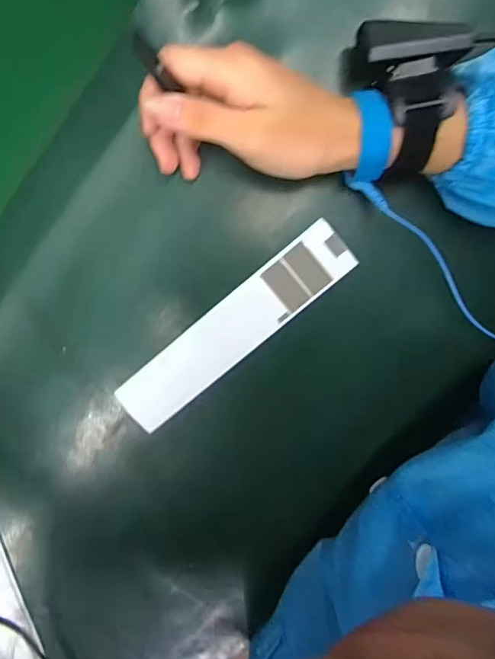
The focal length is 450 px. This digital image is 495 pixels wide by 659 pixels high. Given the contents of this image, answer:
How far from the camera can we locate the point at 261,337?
364 millimetres

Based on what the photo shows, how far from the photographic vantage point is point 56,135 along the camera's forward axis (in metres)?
0.329

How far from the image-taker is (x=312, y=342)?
16.20 inches

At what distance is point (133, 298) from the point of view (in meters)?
0.356

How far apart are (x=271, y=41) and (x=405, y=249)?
18.7 centimetres

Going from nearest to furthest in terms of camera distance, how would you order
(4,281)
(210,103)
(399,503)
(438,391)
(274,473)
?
1. (210,103)
2. (399,503)
3. (4,281)
4. (438,391)
5. (274,473)

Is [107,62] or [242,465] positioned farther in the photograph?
[242,465]

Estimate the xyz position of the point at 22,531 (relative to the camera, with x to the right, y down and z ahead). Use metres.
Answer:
(-0.200, 0.179, 0.391)

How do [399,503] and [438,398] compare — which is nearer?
[399,503]

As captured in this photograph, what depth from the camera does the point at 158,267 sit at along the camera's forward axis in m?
0.349

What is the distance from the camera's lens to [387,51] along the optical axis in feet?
0.962

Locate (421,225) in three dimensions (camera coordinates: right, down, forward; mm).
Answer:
(135, -82, 361)

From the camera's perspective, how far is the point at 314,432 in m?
0.424

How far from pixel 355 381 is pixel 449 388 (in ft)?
0.243

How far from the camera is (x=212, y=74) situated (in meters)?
0.257

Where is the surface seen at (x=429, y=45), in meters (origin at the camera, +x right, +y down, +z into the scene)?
(0.117, -0.184, 0.295)

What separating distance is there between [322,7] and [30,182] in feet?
0.840

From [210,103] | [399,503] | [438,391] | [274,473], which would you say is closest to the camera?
[210,103]

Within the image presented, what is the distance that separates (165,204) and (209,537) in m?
0.296

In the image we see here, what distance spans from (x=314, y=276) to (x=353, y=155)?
100 millimetres

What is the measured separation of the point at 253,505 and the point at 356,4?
1.389ft

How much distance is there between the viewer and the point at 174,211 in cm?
33.9

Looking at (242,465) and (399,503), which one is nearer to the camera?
(399,503)
